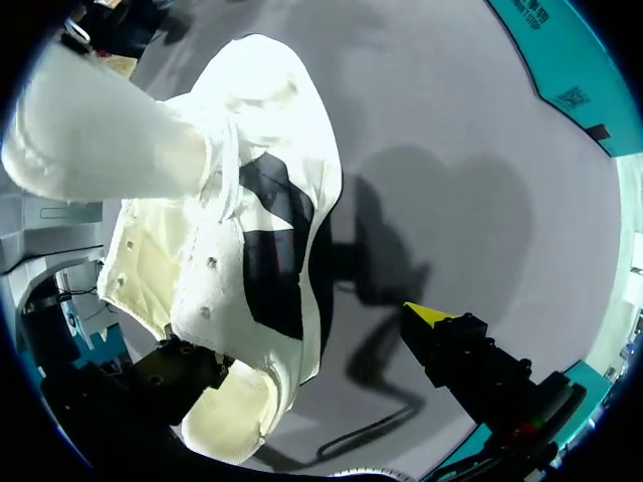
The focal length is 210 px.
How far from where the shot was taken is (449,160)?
0.137 meters

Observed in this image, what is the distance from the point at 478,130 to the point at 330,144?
12.8 cm

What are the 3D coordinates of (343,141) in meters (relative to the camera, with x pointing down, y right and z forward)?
(-0.066, 0.013, 0.147)

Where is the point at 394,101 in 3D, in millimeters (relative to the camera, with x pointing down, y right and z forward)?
(-101, 54, 139)

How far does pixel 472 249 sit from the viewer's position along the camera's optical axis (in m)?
0.139

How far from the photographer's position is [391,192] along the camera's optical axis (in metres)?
0.145

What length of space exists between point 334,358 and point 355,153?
0.168 meters

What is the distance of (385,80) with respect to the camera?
0.454 ft

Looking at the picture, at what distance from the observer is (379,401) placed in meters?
0.157

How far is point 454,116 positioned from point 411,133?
4.6 centimetres

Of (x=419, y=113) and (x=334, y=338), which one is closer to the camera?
(x=419, y=113)

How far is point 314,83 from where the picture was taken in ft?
0.479

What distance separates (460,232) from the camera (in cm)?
13.9

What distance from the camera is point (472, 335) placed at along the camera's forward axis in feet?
0.202

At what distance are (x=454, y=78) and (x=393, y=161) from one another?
110 mm
